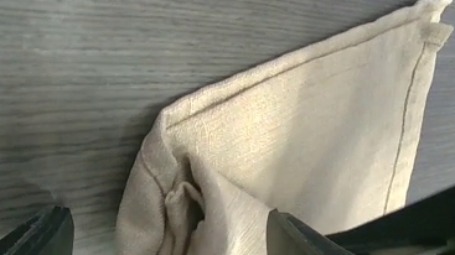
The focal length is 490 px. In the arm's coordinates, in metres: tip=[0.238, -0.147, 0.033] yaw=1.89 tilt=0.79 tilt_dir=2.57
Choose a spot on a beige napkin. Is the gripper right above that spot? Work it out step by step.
Beige napkin: pixel (309, 133)
Going straight down, the gripper lands at: (133, 196)
Gap right in the picture ≈ 0.099 m
Gap up in the picture ≈ -0.002 m
Picture right, in the arm's axes = (cos(yaw), sin(yaw)) = (cos(1.89), sin(1.89)) = (-0.314, 0.949)
Picture up, in the arm's axes = (-sin(yaw), cos(yaw)) = (-0.949, -0.314)
Move = gap right × picture right + gap up × picture up = 0.099 × (-0.314, 0.949) + (-0.002) × (-0.949, -0.314) = (-0.029, 0.095) m
Target = tip + move = (0.238, -0.147) + (-0.029, 0.095) = (0.209, -0.052) m
Length of the move = √((-0.029)² + 0.095²) = 0.099 m
Lined up (within 0.02 m)? 0.099 ≥ 0.02, so no
